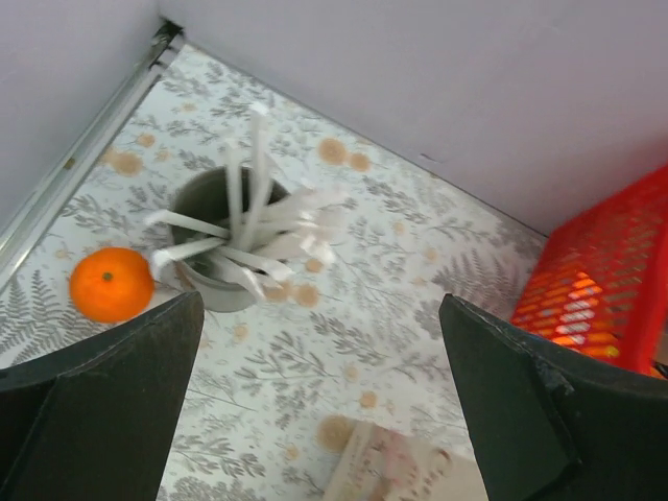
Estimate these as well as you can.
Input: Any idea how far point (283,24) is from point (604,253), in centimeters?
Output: 44.9 centimeters
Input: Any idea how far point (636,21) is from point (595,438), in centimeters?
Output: 43.4 centimeters
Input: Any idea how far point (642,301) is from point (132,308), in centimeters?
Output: 45.4 centimeters
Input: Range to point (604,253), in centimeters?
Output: 44.8 centimeters
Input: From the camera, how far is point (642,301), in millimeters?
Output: 339 millimeters
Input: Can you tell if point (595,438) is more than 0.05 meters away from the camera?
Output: Yep
